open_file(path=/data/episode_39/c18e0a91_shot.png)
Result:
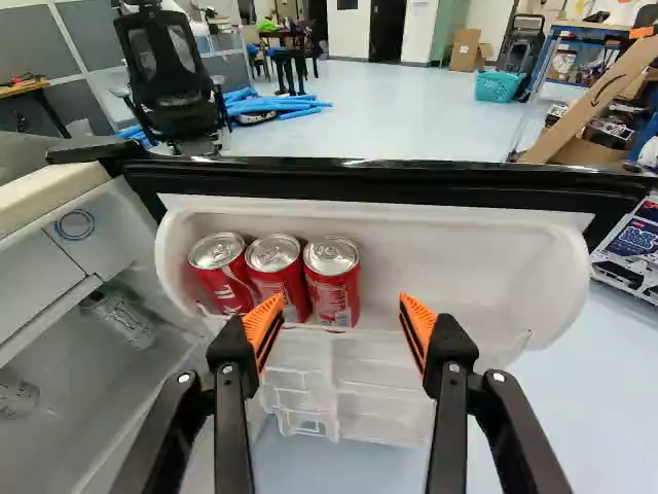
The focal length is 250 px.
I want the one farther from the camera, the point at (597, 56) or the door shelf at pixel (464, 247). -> the point at (597, 56)
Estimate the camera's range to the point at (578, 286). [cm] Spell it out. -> nineteen centimetres
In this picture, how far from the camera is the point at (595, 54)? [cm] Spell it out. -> two hundred seventy-five centimetres
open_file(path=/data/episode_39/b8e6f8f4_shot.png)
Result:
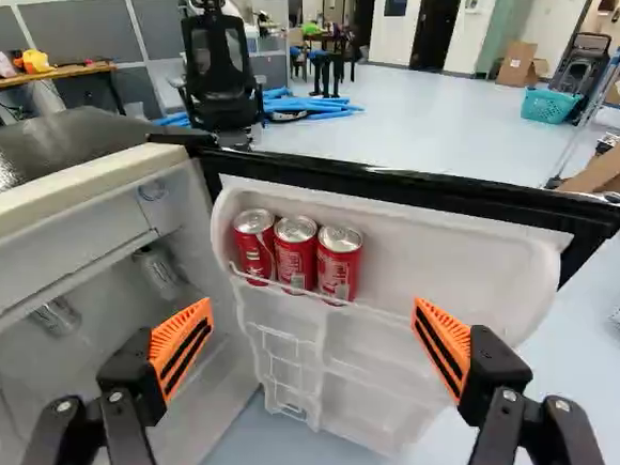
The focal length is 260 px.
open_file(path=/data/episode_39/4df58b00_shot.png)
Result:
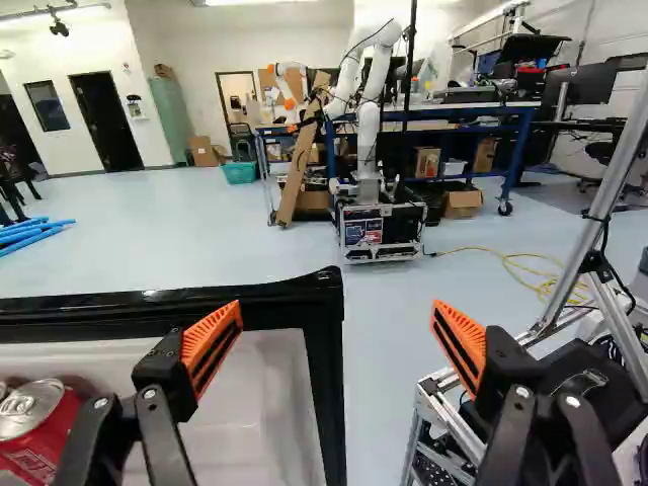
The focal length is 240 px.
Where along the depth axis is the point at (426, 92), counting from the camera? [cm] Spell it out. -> two hundred eight centimetres
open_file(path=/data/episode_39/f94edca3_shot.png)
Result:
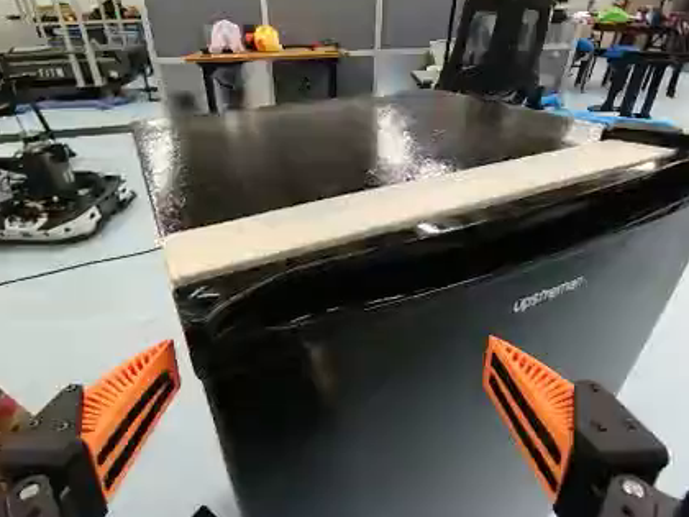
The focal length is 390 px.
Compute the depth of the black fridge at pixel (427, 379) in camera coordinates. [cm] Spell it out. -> twenty-five centimetres
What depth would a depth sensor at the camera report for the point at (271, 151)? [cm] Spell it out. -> thirty-four centimetres
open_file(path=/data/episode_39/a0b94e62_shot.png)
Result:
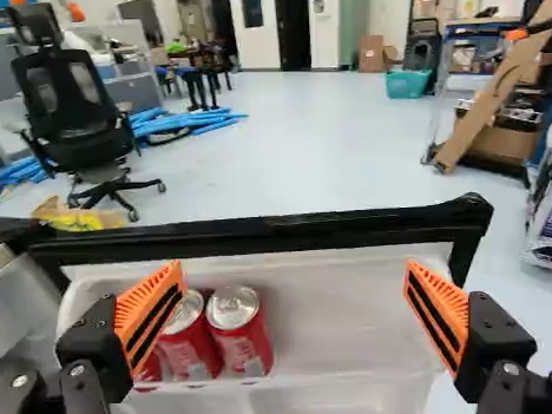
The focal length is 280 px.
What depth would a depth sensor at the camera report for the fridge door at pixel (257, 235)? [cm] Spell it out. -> twenty-seven centimetres
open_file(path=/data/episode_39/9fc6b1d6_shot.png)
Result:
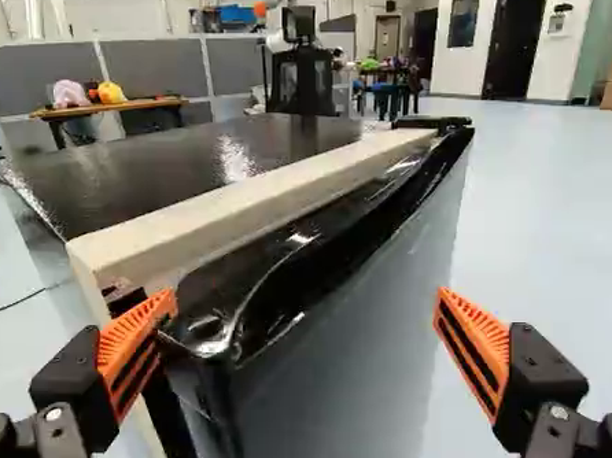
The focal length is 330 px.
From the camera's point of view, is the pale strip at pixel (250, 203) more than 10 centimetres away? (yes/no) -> yes
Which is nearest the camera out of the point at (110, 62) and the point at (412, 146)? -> the point at (412, 146)
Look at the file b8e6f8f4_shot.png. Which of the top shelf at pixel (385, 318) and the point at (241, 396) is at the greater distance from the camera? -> the point at (241, 396)
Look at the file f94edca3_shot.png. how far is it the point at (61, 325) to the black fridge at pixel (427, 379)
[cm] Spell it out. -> one hundred forty-eight centimetres
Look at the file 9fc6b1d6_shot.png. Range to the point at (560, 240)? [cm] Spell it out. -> one hundred seventy-two centimetres
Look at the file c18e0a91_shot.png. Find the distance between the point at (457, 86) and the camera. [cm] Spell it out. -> three hundred ninety-three centimetres
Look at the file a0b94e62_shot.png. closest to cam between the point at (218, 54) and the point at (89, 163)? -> the point at (89, 163)
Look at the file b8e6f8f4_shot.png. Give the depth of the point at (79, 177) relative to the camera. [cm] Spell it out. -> twenty-seven centimetres
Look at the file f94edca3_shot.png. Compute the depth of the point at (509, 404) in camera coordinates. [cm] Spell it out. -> sixteen centimetres
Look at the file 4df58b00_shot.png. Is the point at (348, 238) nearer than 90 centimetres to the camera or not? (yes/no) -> no
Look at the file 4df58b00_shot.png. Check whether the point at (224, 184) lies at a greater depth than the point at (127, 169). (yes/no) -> no
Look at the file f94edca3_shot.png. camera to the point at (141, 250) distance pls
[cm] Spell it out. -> one hundred seventy-two centimetres
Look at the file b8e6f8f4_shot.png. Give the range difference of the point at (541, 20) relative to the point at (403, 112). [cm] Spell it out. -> one hundred three centimetres
